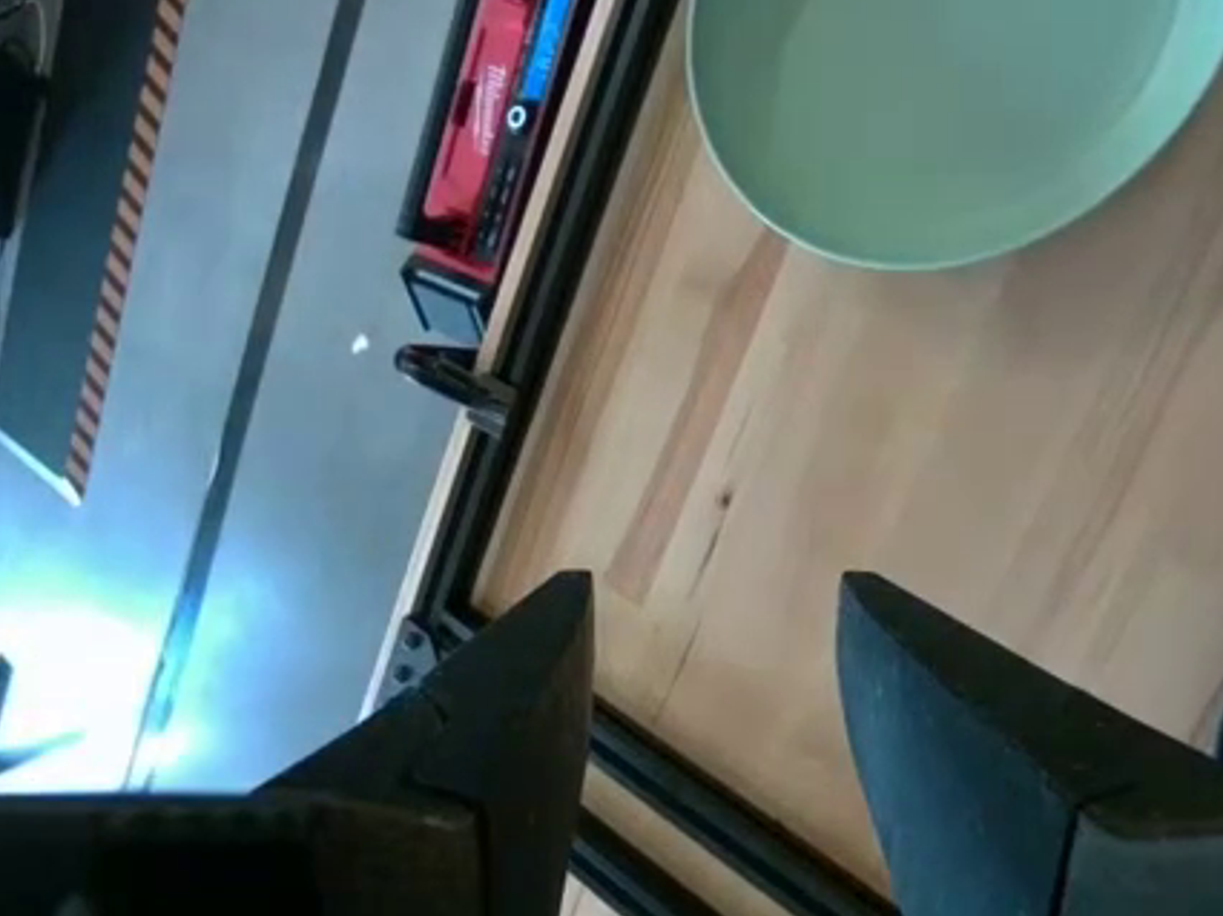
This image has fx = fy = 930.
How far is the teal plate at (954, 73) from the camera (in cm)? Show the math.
Real span ~ 18.2 cm
Edge pixels: (696, 99), (1198, 99)
Apparent span = 1198 - 696 = 502 px
Distance = focal length * real span / apparent span = 930 * 18.2 / 502 = 33.7 cm
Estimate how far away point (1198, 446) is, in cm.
31.7
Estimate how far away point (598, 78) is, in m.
0.425
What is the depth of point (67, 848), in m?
0.035
